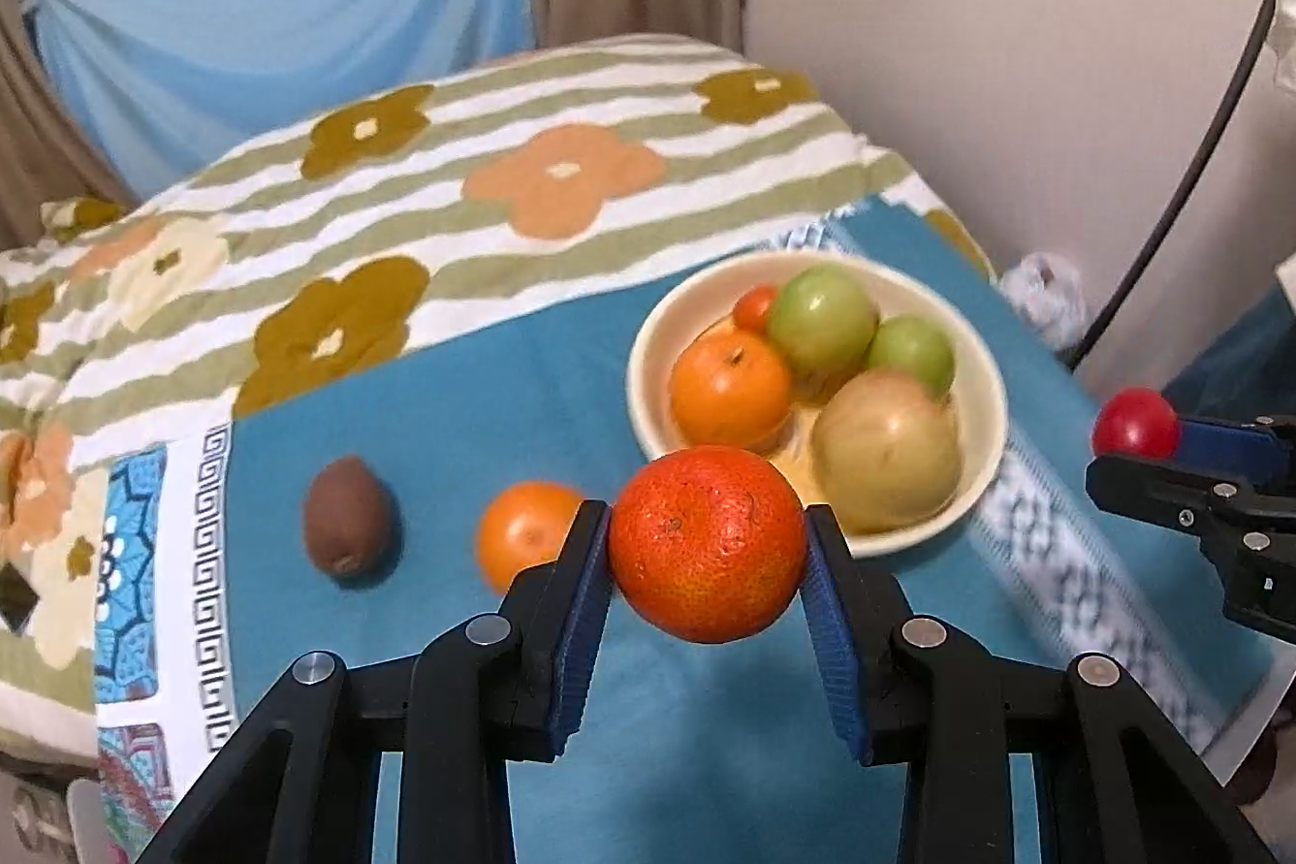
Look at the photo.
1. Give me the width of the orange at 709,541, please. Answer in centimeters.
3.6
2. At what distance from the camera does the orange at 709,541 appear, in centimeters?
9.8
